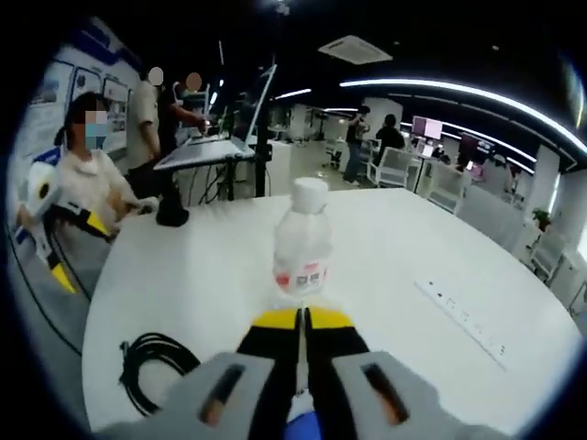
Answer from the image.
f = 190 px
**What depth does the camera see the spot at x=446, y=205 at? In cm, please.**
The depth is 178.4 cm.

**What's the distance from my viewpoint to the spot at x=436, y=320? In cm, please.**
Its depth is about 22.7 cm.

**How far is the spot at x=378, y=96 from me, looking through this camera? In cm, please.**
Maybe 432.8 cm.

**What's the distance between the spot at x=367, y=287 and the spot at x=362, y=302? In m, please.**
Best guess: 0.035 m.

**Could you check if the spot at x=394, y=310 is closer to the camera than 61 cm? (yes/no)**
yes

